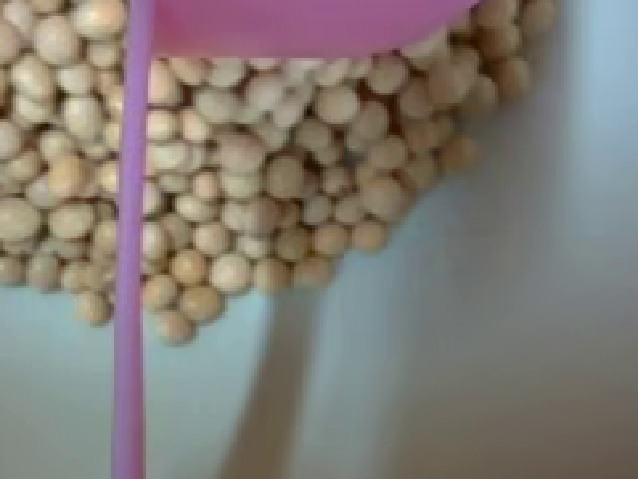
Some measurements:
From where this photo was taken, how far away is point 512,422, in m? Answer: 0.123 metres.
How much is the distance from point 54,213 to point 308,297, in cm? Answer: 4.5 centimetres.
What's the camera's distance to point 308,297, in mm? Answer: 149 millimetres.
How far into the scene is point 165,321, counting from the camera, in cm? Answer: 14.4 centimetres.
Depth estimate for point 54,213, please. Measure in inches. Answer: 5.4 inches.
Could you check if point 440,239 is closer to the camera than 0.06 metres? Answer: No.
